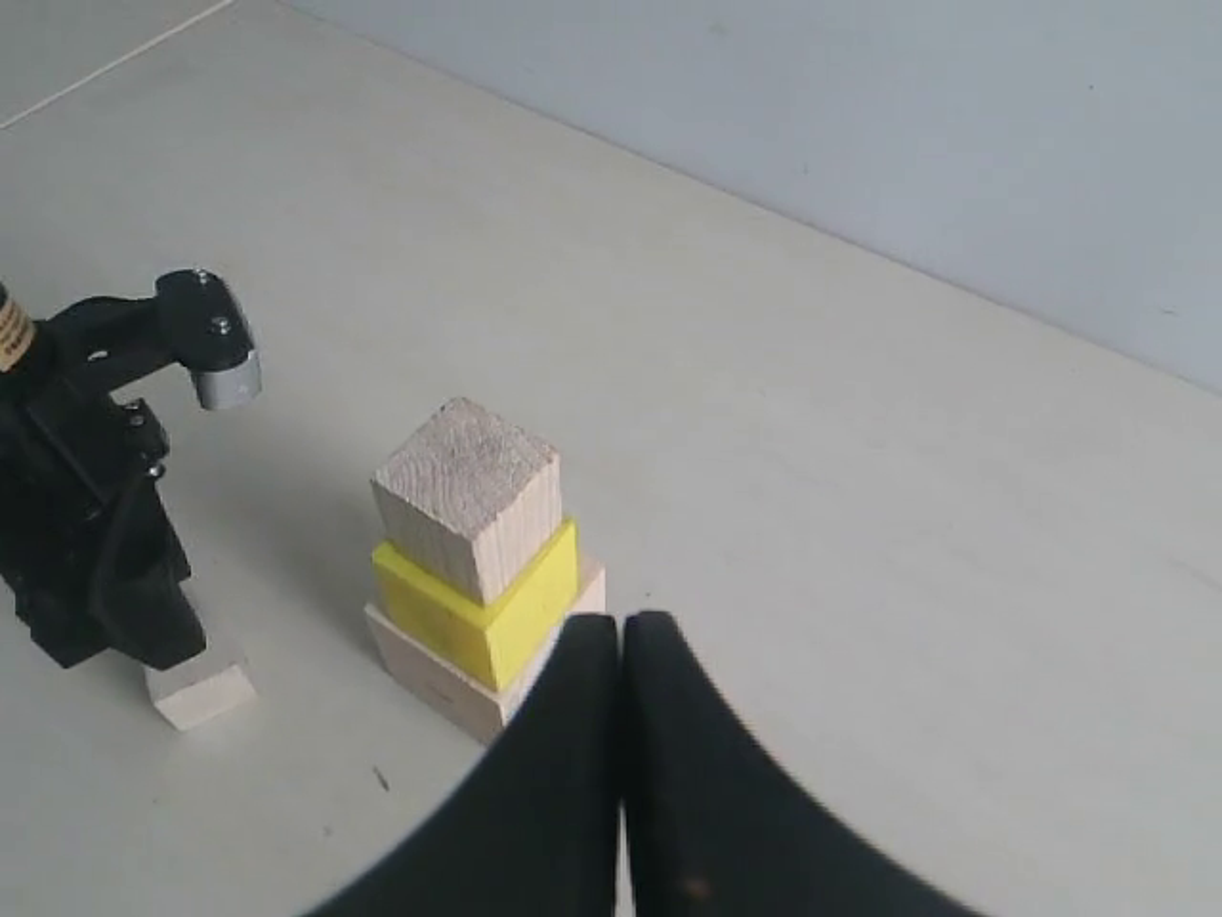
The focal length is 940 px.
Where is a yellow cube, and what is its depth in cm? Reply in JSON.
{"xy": [489, 640], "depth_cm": 36.5}
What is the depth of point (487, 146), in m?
0.78
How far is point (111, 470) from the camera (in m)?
0.36
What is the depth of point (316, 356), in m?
0.64
